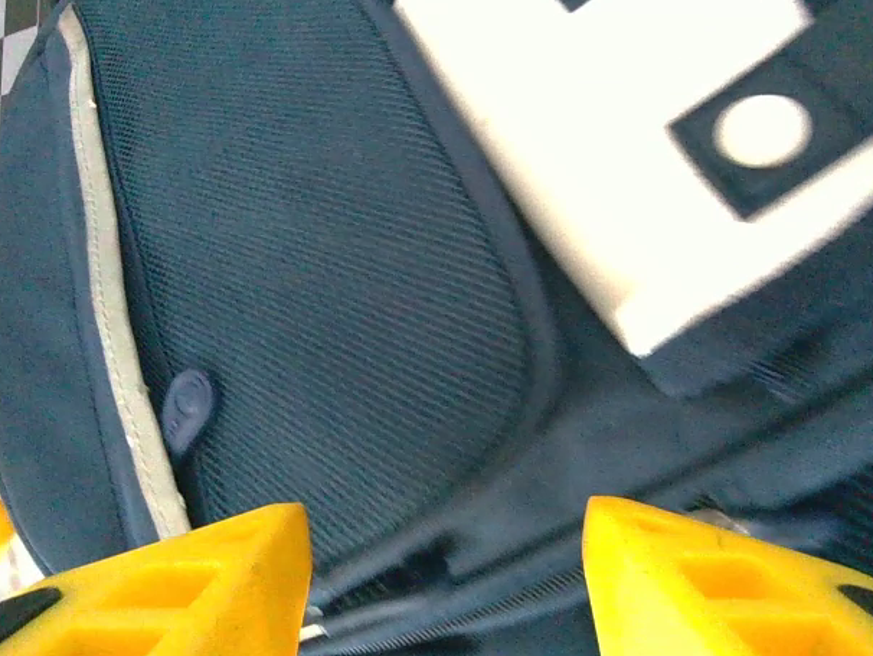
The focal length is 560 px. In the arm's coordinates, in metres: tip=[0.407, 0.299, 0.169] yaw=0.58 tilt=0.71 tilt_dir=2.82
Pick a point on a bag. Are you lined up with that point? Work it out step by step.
Bag: at (268, 284)
Going straight down, the gripper lands at: (501, 498)
Offset right in the picture ~ -0.061 m
Offset up in the picture ~ 0.049 m
Picture right, in the arm's axes = (cos(yaw), sin(yaw)) = (cos(0.58), sin(0.58)) = (0.836, 0.548)
Picture up, in the arm's axes = (-sin(yaw), cos(yaw)) = (-0.548, 0.836)
Move = offset right * picture right + offset up * picture up = -0.061 * (0.836, 0.548) + 0.049 * (-0.548, 0.836) = (-0.078, 0.008) m
New position = tip + move = (0.407, 0.299) + (-0.078, 0.008) = (0.329, 0.307) m
Length of the move = sqrt((-0.078)**2 + 0.008**2) = 0.078 m
Lined up (within 0.02 m)? 0.078 >= 0.02, so no
